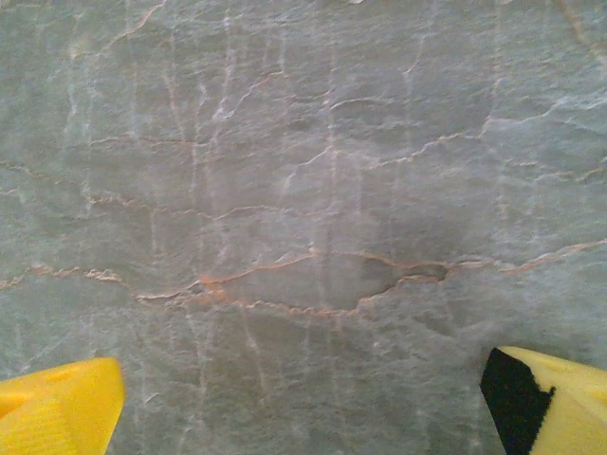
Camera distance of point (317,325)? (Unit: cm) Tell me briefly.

10.8 cm, roughly.

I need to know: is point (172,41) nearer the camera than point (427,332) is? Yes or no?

No.

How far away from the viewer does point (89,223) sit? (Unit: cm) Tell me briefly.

I'd estimate 13.3 cm.

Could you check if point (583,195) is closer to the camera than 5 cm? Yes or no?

No.

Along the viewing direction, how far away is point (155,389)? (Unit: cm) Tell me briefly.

Somewhere near 12.1 cm.

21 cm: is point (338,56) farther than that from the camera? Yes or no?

No.

